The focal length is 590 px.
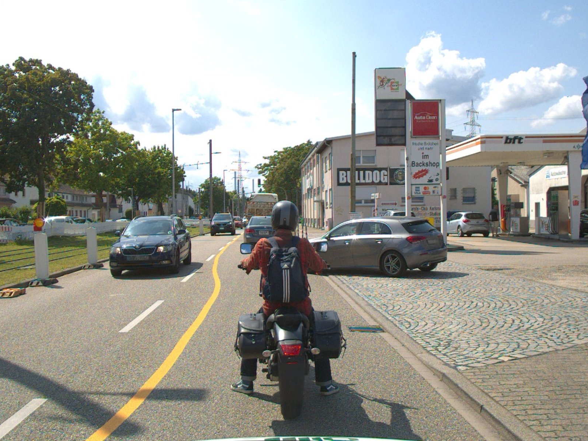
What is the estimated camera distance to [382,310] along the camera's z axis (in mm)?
9707

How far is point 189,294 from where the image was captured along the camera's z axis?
38.6 feet

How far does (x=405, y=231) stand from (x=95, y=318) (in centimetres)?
792

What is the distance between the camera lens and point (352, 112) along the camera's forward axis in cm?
3684

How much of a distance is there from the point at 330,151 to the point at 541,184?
685 inches

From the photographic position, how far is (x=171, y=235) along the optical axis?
53.7 ft

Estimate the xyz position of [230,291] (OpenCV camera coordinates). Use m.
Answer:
(-1.30, 1.39, 12.16)

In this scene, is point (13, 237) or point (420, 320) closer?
point (420, 320)

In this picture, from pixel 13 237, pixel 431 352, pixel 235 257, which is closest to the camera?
pixel 431 352

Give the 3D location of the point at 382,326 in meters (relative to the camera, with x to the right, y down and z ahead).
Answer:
(1.27, 1.45, 8.53)

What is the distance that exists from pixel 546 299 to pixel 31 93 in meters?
36.9

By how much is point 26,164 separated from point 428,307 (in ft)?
111

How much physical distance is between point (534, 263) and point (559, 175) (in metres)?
31.8

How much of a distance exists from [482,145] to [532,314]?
21.4 metres

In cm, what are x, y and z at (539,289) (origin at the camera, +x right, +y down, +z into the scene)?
(459, 123, 1120)

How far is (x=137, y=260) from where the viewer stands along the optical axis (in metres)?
15.4

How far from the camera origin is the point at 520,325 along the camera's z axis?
7.99 meters

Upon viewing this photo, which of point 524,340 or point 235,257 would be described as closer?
point 524,340

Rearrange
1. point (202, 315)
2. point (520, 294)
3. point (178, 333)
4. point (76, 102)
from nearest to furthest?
point (178, 333), point (202, 315), point (520, 294), point (76, 102)

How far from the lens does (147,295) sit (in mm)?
11714

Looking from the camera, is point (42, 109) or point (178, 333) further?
point (42, 109)

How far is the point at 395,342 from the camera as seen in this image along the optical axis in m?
7.49

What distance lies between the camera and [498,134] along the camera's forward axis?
94.6 feet
